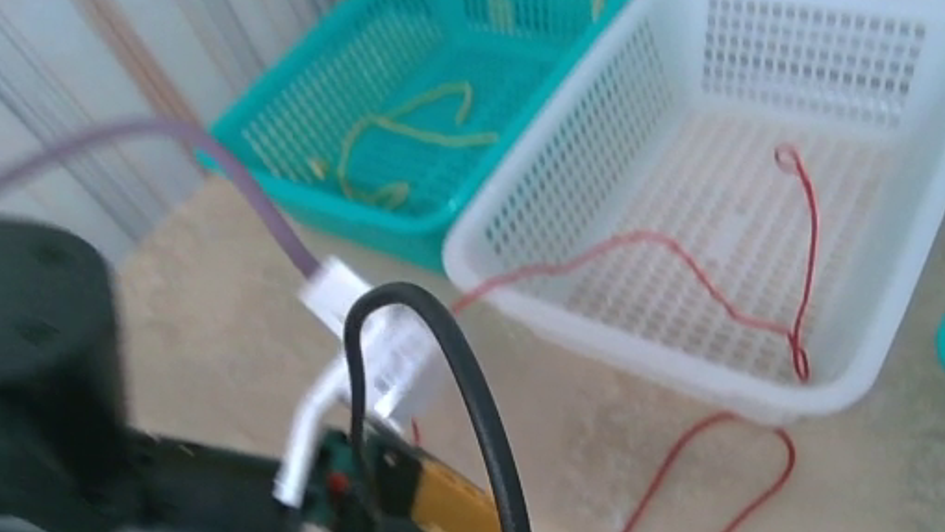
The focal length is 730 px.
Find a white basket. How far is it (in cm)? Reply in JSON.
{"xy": [712, 69], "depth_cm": 62.0}
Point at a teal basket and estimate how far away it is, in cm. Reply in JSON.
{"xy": [486, 12], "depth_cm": 74.4}
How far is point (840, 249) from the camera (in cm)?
52.3
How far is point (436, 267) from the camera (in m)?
0.57
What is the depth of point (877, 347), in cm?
36.6
